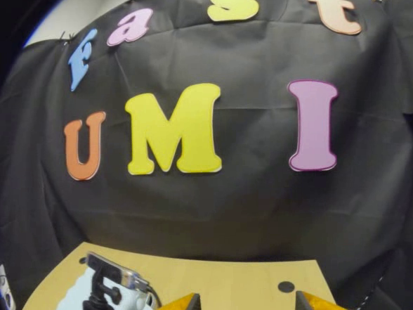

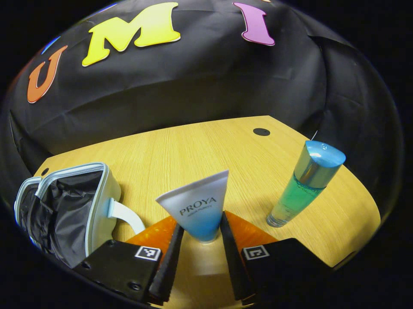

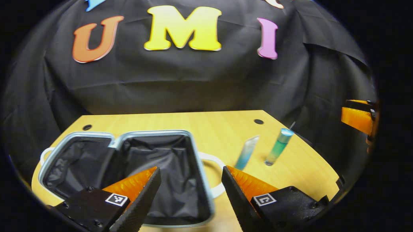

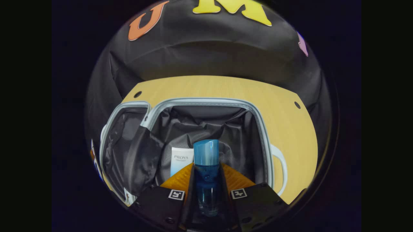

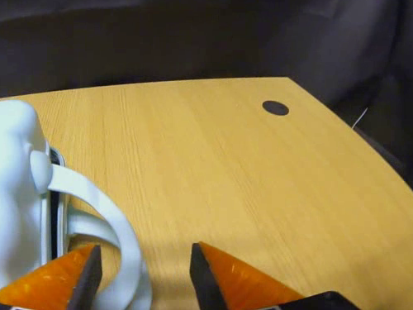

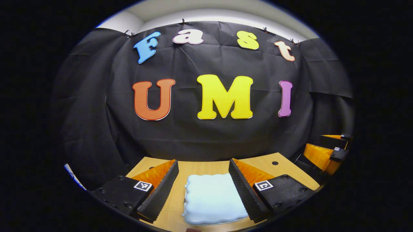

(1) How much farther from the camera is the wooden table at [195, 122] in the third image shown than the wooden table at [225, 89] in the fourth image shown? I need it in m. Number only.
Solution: 0.136
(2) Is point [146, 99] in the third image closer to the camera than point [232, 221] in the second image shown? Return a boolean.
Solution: False
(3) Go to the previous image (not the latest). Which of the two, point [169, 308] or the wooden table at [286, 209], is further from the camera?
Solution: wooden table at [286, 209]
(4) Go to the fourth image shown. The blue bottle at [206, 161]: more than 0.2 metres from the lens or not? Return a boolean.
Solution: False
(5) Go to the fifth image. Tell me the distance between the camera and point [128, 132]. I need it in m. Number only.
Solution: 0.362
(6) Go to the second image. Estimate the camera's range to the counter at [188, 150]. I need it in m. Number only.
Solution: 0.312
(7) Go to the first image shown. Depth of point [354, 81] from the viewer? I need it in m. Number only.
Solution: 0.610
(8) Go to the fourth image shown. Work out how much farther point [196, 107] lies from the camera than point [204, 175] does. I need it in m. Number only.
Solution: 0.128
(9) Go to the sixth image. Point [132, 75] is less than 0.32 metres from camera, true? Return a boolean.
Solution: False
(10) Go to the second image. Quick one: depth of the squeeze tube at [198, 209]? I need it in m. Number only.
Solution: 0.095
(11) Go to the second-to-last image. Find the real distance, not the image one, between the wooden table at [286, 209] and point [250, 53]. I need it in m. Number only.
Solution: 0.390
